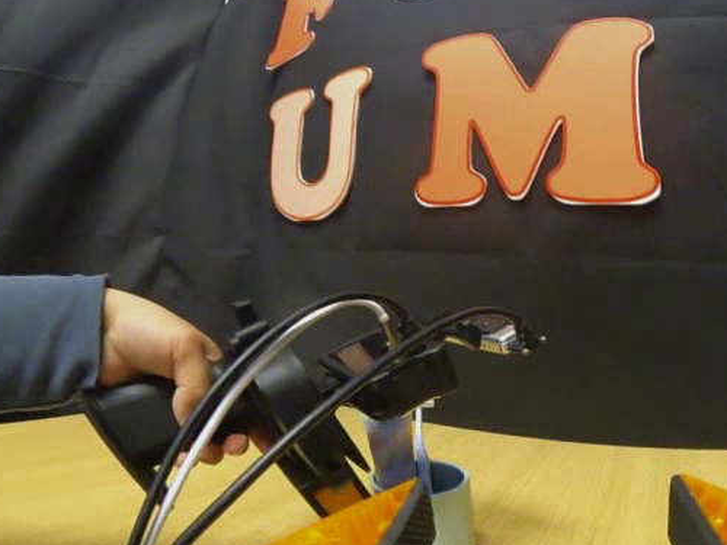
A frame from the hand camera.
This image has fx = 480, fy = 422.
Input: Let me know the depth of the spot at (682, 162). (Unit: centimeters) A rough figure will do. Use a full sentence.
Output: The spot at (682, 162) has a depth from the camera of 46 cm.
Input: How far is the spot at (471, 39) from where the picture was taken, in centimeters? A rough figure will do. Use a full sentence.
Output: Looking through the camera, the spot at (471, 39) is about 65 cm away.
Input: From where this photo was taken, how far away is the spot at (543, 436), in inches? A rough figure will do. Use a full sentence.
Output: The z-distance from the camera to the spot at (543, 436) is 25 in.
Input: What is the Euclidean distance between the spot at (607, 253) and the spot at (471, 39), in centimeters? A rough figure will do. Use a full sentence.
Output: The actual distance between the spot at (607, 253) and the spot at (471, 39) is close to 44 cm.
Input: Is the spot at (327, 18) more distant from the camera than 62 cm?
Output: Yes
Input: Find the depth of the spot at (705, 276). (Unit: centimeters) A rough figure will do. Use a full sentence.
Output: From the lens, the spot at (705, 276) is about 46 cm away.
